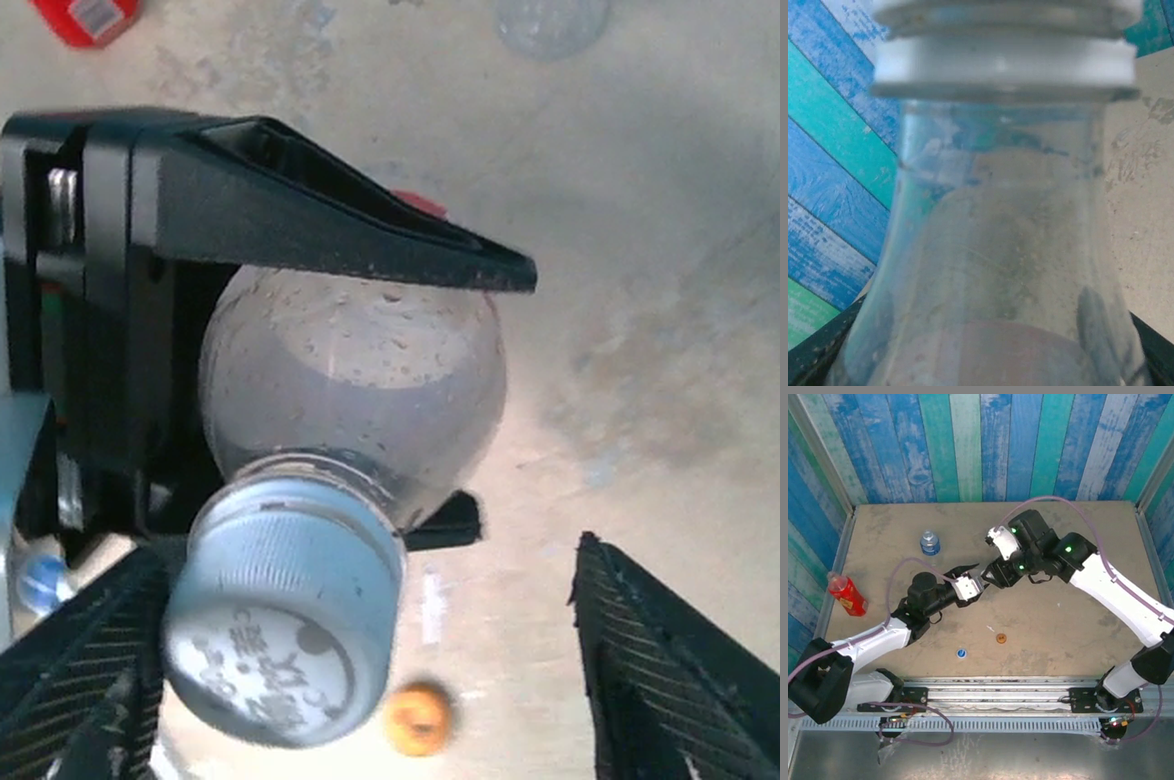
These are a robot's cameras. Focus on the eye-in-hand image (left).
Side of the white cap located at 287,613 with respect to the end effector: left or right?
Left, that's it.
